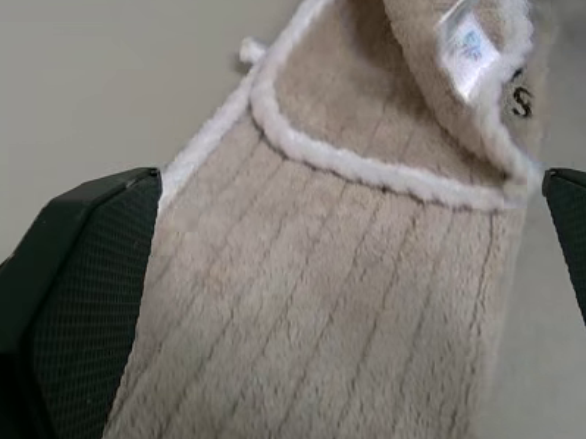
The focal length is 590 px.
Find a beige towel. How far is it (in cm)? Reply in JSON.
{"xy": [342, 218], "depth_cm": 18.5}
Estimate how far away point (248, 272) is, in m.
0.166
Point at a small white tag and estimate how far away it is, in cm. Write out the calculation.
Location: (466, 49)
Opposite edges: (440, 55), (490, 38)
Span in the image = √((490 - 440)² + (55 - 38)²) = 53 px
Real span ≈ 2.0 cm
Distance from the camera = focal length · real span / span in the image = 590 · 2.0 / 53 = 22.3 cm
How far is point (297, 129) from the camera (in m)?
0.216
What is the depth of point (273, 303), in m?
0.158
